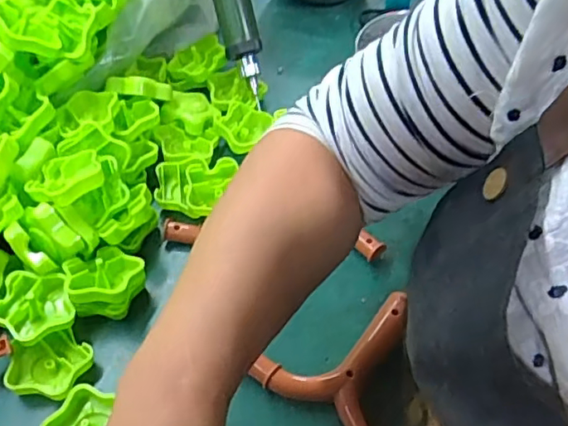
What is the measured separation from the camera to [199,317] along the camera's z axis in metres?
0.237

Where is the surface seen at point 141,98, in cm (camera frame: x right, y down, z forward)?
(-14.9, -11.3, 59.1)

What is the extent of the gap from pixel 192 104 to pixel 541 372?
49.4 centimetres

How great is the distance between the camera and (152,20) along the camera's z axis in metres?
0.618

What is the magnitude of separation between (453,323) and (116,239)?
1.097 feet

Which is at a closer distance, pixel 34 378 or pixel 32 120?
pixel 34 378

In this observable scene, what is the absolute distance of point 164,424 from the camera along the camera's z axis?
208mm

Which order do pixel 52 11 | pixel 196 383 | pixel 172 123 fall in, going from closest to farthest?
pixel 196 383, pixel 52 11, pixel 172 123

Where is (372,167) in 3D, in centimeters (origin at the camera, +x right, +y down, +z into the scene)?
(5.0, -2.3, 33.5)

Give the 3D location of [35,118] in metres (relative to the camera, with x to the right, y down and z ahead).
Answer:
(-0.228, -0.082, 0.514)

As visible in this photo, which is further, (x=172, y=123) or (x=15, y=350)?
(x=172, y=123)

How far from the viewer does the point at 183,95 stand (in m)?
0.645

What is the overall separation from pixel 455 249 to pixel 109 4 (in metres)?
0.439

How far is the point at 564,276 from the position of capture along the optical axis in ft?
0.768

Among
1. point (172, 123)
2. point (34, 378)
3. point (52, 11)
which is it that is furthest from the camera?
point (172, 123)

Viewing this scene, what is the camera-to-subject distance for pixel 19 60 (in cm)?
54.2

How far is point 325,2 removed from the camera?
78.1 centimetres

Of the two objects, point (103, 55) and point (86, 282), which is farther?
point (103, 55)

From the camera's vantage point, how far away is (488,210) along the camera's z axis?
0.275 meters

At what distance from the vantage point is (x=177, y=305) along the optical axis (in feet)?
0.827

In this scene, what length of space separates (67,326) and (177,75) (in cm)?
33.2

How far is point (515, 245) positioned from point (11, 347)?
0.380 meters

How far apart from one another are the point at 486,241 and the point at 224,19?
50.7cm
